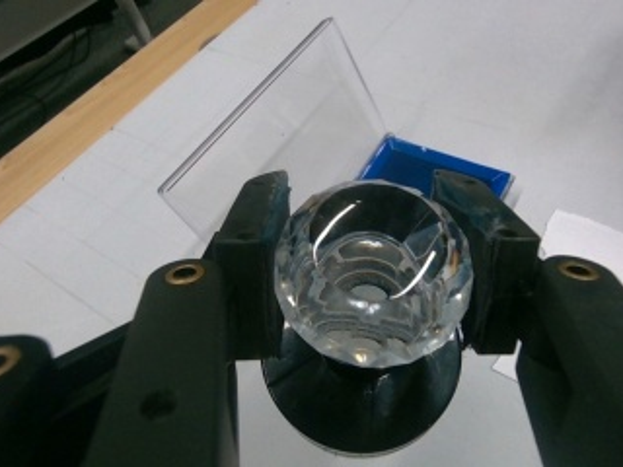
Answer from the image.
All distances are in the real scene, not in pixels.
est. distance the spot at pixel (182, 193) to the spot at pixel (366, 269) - 4.8 inches.
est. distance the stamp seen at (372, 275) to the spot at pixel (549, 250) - 7.2 inches.
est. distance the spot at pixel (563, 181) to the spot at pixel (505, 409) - 5.8 inches.
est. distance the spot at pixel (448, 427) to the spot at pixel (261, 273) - 6.1 inches.
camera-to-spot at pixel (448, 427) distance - 7.5 inches.
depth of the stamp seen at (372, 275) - 3.6 inches.
